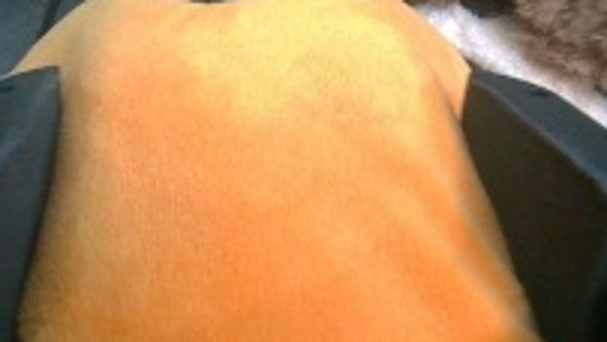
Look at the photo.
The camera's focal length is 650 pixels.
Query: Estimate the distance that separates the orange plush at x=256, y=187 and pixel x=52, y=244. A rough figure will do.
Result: They're about 3 cm apart.
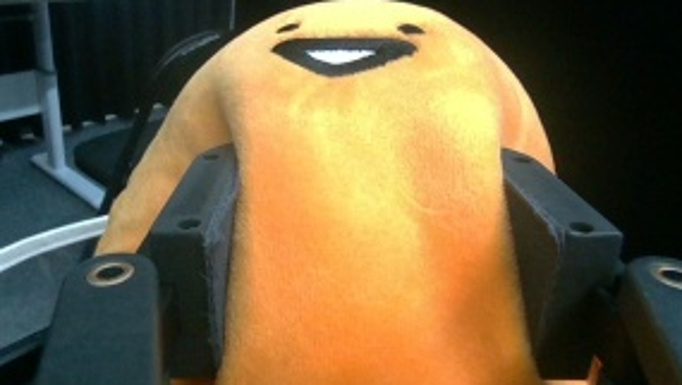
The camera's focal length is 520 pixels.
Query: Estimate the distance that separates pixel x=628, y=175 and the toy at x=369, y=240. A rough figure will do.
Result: They're about 122 cm apart.
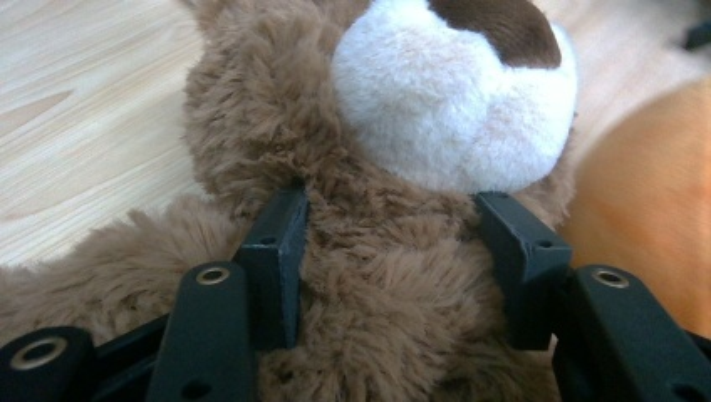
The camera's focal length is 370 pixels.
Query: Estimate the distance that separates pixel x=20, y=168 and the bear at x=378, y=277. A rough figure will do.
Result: They're about 19 cm apart.
